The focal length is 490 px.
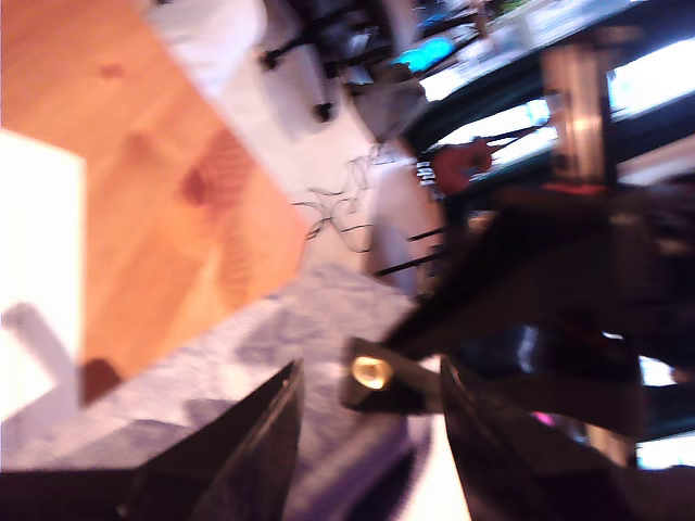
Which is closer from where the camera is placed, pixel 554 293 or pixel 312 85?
pixel 554 293

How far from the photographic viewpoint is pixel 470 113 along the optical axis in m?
3.281

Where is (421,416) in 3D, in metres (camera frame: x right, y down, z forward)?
(0.019, 0.043, 0.142)

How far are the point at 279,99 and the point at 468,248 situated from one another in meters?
2.114

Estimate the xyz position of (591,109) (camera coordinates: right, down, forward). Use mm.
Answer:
(72, -48, 151)

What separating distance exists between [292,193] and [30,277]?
178.5 cm

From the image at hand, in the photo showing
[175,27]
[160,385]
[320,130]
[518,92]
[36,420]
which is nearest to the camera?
[160,385]

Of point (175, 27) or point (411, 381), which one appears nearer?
point (411, 381)

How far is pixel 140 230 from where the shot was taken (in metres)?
0.315

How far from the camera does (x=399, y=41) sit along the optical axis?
2.212 m

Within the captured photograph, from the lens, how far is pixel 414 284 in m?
2.691

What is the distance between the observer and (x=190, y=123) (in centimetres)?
38.7

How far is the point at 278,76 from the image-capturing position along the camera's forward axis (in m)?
2.183

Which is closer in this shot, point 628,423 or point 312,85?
point 628,423

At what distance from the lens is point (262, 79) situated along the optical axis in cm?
204.9

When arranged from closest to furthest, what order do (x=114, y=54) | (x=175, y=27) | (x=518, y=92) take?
(x=114, y=54) < (x=175, y=27) < (x=518, y=92)

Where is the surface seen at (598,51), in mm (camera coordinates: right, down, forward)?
(72, -63, 145)

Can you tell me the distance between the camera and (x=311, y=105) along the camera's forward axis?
2385 millimetres

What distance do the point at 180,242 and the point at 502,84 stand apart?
10.539ft

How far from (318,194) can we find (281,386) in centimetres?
211.0

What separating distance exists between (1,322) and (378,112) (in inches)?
110.96

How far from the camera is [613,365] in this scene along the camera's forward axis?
0.531 ft

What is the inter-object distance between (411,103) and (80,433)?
2.916 meters
